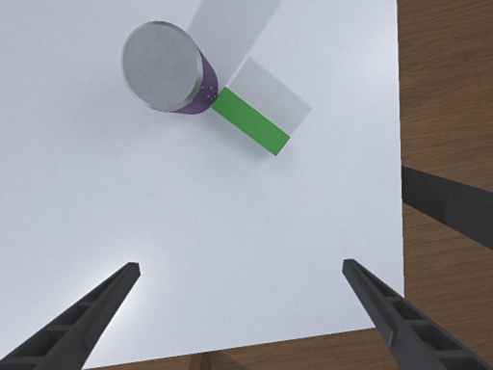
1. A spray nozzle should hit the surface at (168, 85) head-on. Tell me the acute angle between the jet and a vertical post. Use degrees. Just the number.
0
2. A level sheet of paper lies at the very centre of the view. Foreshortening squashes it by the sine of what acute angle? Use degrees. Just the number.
74
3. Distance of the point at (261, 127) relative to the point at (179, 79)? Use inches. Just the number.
4.7
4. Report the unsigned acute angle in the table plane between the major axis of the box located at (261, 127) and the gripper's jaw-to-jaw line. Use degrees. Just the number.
37
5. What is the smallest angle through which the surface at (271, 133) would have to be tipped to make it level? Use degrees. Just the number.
0
